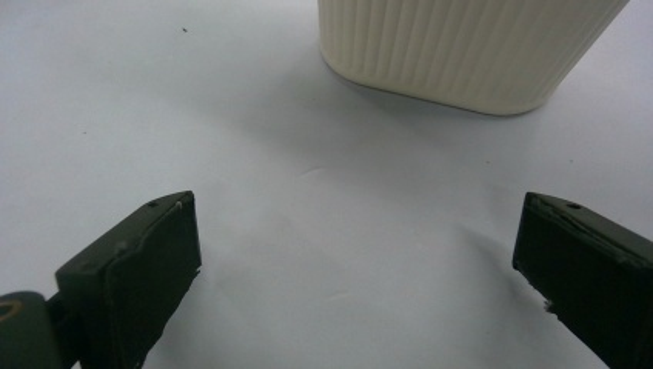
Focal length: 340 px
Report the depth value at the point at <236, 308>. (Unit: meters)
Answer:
Somewhere near 0.098m.
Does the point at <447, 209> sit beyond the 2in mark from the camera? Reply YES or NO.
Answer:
YES
